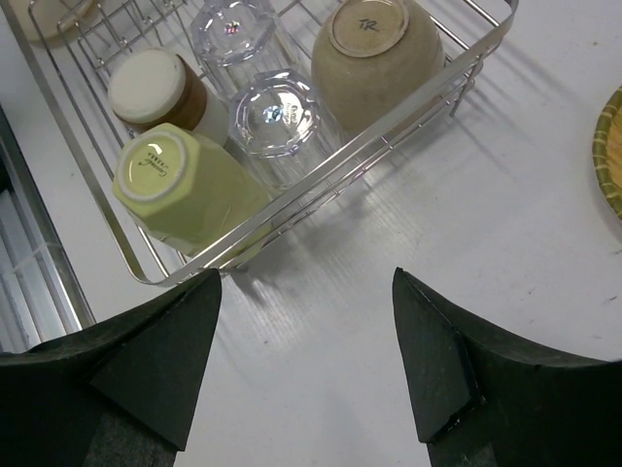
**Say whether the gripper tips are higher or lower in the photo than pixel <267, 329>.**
In the photo, the gripper tips appear higher than pixel <267, 329>.

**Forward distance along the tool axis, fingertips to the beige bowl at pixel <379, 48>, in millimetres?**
Around 195 mm to go.

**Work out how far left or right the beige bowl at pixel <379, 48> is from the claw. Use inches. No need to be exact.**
2 in to the right, approximately.

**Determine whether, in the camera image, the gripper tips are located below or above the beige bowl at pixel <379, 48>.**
The gripper tips appear below the beige bowl at pixel <379, 48> in the camera image.

